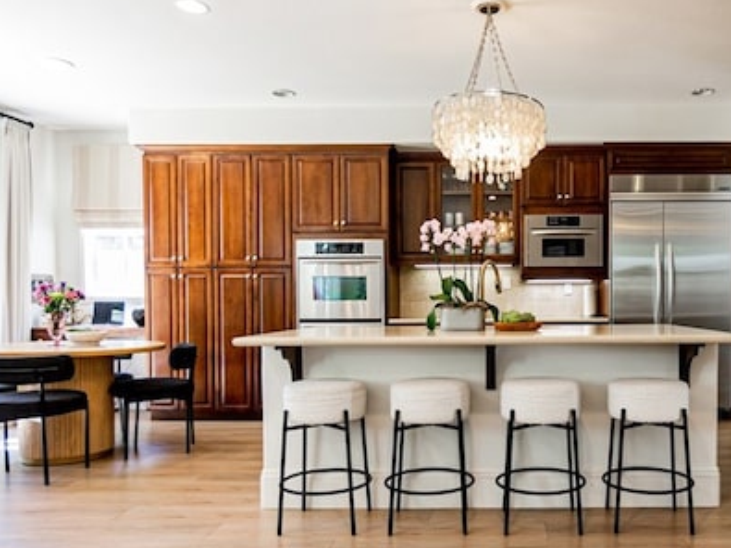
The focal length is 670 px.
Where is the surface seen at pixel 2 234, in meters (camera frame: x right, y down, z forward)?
(-2.96, -0.33, 5.97)

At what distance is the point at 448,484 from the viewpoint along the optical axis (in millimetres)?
3392

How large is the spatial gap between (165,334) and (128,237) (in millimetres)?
1288

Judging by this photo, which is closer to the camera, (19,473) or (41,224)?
(19,473)

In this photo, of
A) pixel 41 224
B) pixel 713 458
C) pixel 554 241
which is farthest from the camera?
pixel 41 224

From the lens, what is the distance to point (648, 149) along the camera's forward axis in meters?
5.29

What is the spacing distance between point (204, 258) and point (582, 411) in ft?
11.7

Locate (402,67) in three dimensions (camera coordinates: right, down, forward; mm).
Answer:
(254, -1382, 4446)

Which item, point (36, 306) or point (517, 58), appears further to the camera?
point (36, 306)

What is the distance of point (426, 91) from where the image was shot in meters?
5.03

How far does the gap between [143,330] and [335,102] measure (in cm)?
261

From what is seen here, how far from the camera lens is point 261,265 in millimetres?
5713

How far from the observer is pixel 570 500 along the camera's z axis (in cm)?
316

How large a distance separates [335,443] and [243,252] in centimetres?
264

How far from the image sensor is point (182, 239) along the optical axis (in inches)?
230

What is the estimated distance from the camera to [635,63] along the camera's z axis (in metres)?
4.18

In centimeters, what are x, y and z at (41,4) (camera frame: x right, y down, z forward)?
(-164, -138, 364)

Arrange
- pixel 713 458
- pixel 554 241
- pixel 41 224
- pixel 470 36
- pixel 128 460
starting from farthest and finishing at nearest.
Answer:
pixel 41 224 → pixel 554 241 → pixel 128 460 → pixel 470 36 → pixel 713 458

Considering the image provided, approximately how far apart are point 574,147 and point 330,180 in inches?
82.1

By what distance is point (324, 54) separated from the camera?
426 cm

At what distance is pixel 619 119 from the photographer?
17.2ft

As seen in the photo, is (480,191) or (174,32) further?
(480,191)

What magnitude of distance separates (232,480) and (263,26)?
260cm
